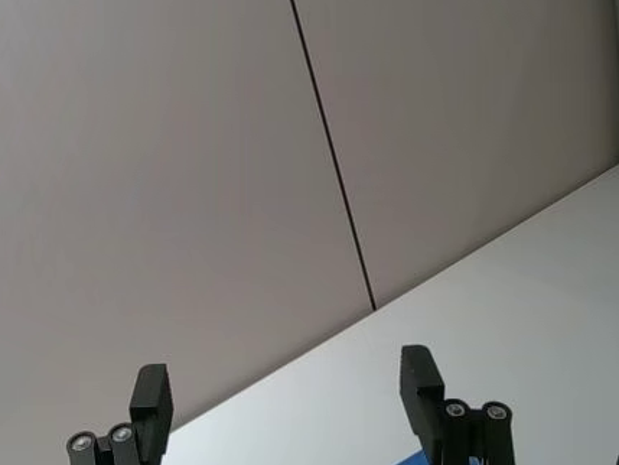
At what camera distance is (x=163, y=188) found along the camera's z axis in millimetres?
473

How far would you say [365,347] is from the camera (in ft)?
1.85

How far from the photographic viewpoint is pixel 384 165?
59.4 cm

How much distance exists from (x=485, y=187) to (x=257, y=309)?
312 millimetres

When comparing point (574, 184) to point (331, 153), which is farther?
point (574, 184)

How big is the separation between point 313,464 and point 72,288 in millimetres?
234

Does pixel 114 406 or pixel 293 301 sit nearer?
pixel 114 406

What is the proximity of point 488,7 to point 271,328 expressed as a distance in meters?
0.42

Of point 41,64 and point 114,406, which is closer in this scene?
point 41,64

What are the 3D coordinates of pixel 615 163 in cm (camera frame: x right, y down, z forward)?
(41.5, -9.5, 79.6)

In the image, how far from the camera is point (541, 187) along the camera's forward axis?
0.73m

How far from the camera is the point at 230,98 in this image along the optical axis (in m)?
0.49

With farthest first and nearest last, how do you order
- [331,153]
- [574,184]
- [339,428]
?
[574,184] → [331,153] → [339,428]

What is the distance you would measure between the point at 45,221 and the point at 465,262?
1.468 feet

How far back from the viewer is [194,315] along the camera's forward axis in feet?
1.69

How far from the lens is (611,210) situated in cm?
69.4

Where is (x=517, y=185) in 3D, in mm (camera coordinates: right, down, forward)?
(250, -58, 704)

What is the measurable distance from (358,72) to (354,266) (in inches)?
7.75

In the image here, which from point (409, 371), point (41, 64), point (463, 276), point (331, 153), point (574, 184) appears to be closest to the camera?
point (409, 371)

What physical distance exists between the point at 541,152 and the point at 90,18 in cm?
54.8

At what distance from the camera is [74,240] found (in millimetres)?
442

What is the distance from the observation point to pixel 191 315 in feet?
1.68

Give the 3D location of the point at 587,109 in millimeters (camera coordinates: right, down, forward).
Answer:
(356, -159, 741)
